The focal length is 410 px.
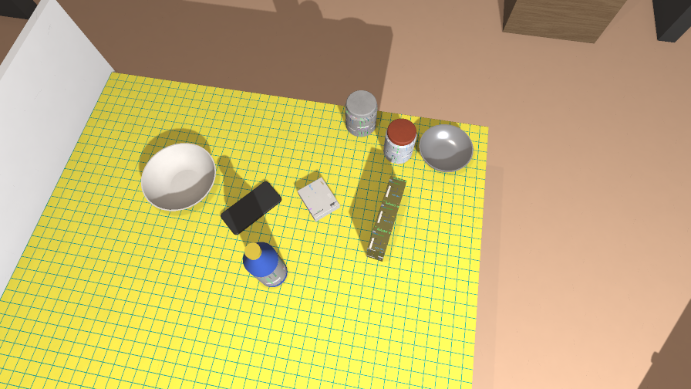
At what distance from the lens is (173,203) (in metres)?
1.013

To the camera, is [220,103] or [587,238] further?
[587,238]

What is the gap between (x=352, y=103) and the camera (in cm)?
100.5

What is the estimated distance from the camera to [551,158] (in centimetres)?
184.2

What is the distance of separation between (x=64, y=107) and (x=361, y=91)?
0.760m

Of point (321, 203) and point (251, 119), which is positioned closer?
point (321, 203)

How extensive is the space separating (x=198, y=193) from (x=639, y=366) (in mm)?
1673

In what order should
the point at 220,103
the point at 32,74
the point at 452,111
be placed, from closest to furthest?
the point at 32,74
the point at 220,103
the point at 452,111

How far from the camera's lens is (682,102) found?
193.9cm

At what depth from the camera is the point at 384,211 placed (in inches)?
36.03

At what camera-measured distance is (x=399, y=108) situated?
6.431 feet

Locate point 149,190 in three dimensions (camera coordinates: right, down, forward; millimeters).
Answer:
(-484, -10, 1006)

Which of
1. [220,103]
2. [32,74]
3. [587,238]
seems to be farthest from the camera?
[587,238]

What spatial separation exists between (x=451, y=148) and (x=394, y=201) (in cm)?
25.7

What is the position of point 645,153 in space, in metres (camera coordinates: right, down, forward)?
(1.361, -0.187, 1.842)

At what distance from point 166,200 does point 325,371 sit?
1.851 feet

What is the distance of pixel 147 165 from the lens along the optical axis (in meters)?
1.014

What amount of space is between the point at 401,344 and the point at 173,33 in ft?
6.662

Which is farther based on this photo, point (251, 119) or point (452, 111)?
point (452, 111)

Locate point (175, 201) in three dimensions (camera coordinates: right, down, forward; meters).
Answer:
(-0.427, 0.016, 1.022)

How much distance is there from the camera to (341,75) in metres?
2.041

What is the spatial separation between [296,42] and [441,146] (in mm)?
1354

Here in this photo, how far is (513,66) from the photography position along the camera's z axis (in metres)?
2.038
